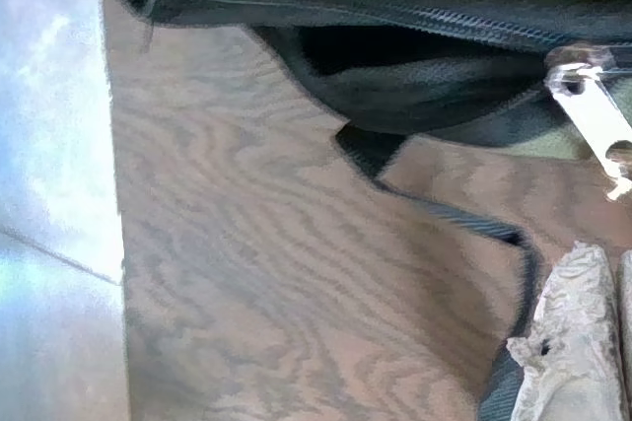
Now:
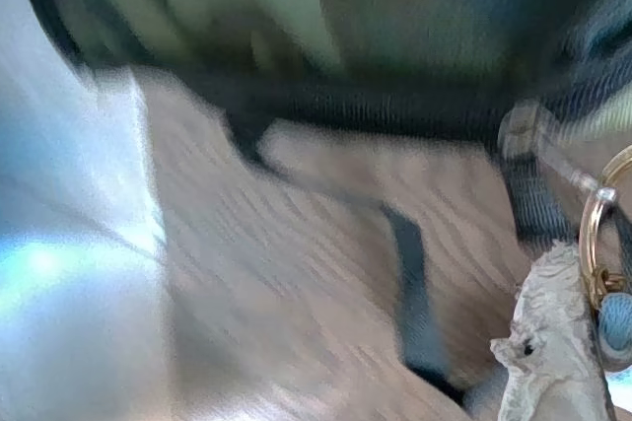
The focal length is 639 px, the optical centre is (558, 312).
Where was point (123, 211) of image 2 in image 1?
[74, 228]
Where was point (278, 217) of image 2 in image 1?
[290, 238]
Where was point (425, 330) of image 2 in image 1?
[490, 376]
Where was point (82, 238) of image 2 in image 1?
[13, 257]
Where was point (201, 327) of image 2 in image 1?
[170, 365]
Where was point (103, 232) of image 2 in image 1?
[44, 251]
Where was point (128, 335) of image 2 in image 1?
[68, 372]
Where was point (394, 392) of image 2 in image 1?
out of view
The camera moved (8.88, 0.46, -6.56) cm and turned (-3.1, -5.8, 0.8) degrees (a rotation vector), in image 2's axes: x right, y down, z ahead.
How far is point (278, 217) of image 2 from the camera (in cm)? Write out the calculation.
Same point in image 1: (290, 238)
Lens distortion: small
Without the rotation = (290, 238) rotated by (3.1, 5.8, -0.8) degrees = (360, 209)
Parallax in x = 360 - 278 = 82 px
Pixels from centre = 360 - 558 = -198 px
Depth = (focal length * move right - pixels from centre * move ahead) / parallax = (639 * 8.88 - (-198) * (-6.56)) / 82 = (5674.32 - 1298.88) / 82 = 4375.44 / 82 = 53.4 cm
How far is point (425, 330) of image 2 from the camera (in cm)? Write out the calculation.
Same point in image 1: (490, 376)
Lens distortion: small
Without the rotation = (490, 376) rotated by (3.1, 5.8, -0.8) degrees = (556, 341)
Parallax in x = 556 - 425 = 131 px
Pixels from centre = 556 - 558 = -2 px
Depth = (focal length * move right - pixels from centre * move ahead) / parallax = (639 * 8.88 - (-2) * (-6.56)) / 131 = (5674.32 - 13.12) / 131 = 5661.2 / 131 = 43.2 cm
